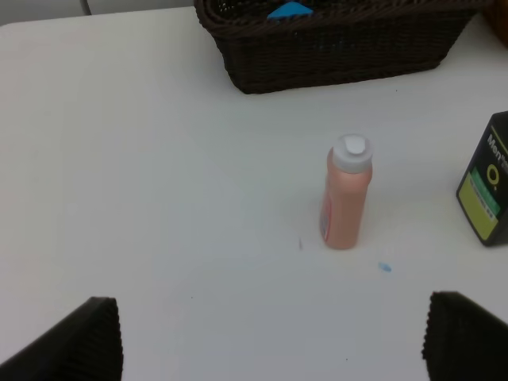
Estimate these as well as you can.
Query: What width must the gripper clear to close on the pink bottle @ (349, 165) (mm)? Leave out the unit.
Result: 31
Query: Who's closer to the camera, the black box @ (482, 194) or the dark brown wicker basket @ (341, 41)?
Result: black box
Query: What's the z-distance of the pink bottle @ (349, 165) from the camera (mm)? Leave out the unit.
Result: 342
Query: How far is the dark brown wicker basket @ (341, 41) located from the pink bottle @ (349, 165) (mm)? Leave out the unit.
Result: 222
